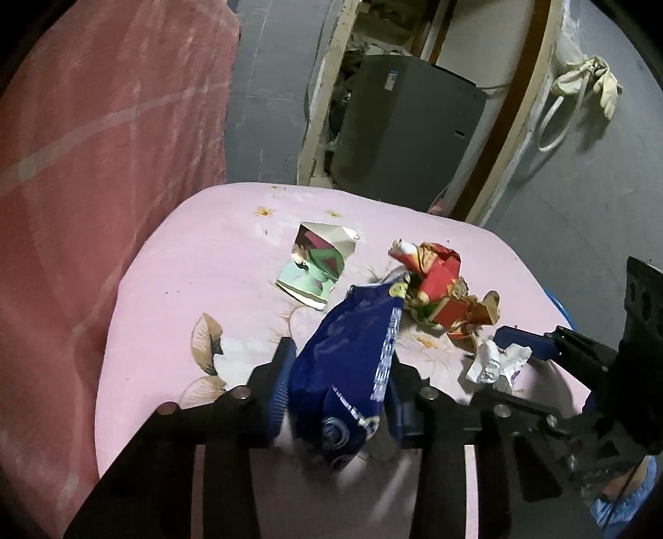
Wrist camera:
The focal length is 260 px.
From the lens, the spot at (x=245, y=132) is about fifty-one centimetres away.
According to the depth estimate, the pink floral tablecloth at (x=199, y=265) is fifteen centimetres from the camera.
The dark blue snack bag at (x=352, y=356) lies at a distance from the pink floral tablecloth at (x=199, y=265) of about twelve centimetres.
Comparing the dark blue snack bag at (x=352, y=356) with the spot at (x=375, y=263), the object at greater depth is the spot at (x=375, y=263).
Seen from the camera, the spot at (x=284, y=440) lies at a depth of nine centimetres.
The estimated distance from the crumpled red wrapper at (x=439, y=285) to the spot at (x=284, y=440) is eleven centimetres.
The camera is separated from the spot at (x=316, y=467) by eight centimetres.
